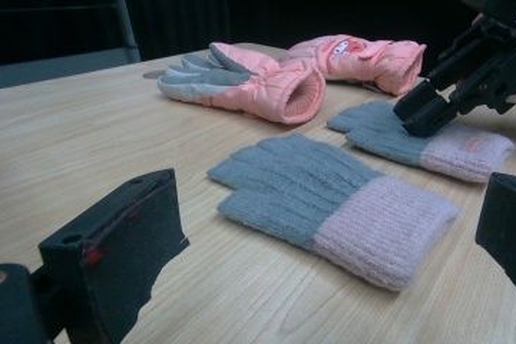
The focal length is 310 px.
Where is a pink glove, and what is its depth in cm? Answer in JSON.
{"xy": [349, 58], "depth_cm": 40.0}
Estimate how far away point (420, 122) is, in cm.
26.5
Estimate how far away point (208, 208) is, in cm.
20.2
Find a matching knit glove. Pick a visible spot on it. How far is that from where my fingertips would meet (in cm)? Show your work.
Where the fingertips would meet: at (326, 192), depth ≈ 11.4 cm
Matching knit glove: at (465, 152), depth ≈ 24.5 cm
Ahead = object depth - fingertip depth = 24.5 - 11.4 = 13.1 cm
Right of the fingertips ≈ 12.1 cm
Down from the fingertips ≈ -2.3 cm
Straight-line distance = sqrt(ahead^2 + right^2 + down^2) = sqrt(13.1^2 + 12.1^2 + (-2.3)^2) = 18.0 cm
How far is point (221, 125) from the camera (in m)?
0.31
